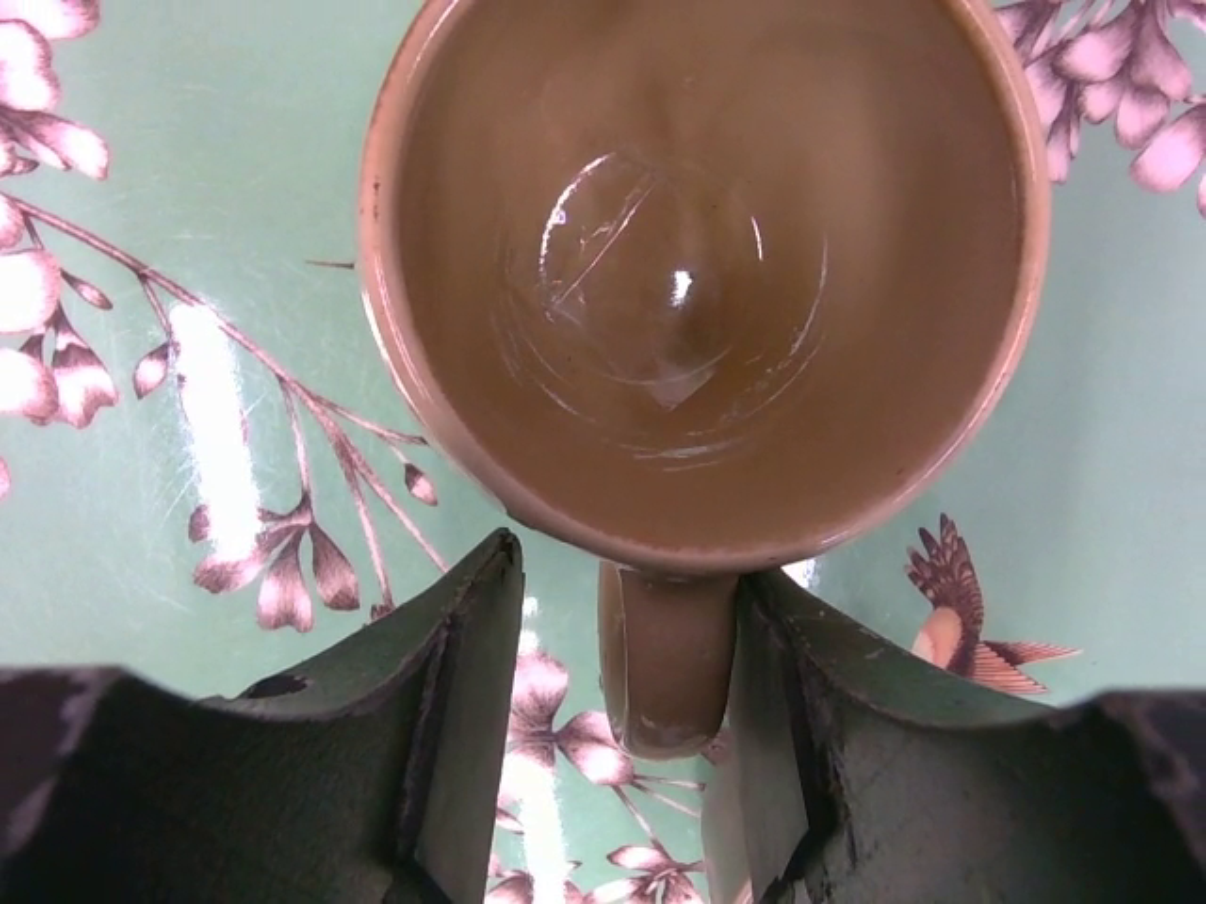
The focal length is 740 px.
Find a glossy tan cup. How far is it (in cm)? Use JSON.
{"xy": [705, 255], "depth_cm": 13.9}
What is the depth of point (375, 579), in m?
0.187
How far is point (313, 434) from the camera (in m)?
0.178
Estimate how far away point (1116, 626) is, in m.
0.204
